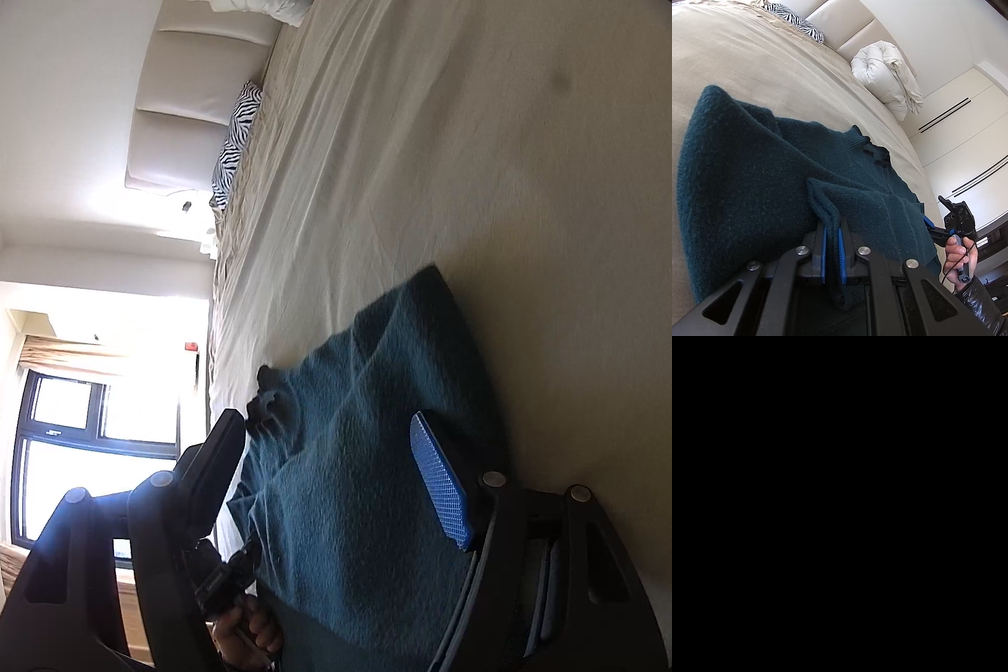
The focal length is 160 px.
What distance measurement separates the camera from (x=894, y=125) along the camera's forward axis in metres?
0.96

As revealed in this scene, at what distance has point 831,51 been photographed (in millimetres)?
1086

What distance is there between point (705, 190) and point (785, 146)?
0.06 metres

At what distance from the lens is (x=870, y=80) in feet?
3.31

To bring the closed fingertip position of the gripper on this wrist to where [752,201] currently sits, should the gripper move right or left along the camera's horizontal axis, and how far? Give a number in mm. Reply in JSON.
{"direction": "left", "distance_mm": 38}

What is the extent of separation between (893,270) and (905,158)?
1.951ft

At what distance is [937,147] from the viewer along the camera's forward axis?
68.30 inches

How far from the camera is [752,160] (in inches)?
3.21

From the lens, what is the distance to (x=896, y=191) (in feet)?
0.93

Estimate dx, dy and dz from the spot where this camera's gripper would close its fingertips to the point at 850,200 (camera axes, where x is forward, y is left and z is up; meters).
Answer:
(0.007, -0.019, 0.016)

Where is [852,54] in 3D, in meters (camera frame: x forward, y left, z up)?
(1.294, -0.149, 1.146)

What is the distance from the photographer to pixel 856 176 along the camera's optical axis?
18.0cm

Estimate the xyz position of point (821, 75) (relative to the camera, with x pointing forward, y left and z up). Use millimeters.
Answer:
(336, 40, 224)

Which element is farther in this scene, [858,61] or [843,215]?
[858,61]

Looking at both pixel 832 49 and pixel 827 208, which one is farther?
pixel 832 49

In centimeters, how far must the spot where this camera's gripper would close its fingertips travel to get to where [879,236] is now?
5.4

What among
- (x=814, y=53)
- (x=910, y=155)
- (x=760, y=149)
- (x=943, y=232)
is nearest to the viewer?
(x=760, y=149)

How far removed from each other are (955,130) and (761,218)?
222.1 cm

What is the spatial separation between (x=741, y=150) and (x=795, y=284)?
0.07 meters

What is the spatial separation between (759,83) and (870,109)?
491 millimetres

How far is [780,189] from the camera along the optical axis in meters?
0.09

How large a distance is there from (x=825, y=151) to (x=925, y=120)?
2.27 meters

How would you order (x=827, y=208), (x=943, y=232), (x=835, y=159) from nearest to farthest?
1. (x=827, y=208)
2. (x=835, y=159)
3. (x=943, y=232)

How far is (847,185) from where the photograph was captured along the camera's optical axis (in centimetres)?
15.7

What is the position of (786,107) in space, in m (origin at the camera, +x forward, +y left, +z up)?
(0.148, 0.054, 0.063)

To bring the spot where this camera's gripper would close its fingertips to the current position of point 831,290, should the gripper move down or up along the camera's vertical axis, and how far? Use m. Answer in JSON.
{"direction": "down", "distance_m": 0.040}

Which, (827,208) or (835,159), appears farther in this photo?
(835,159)
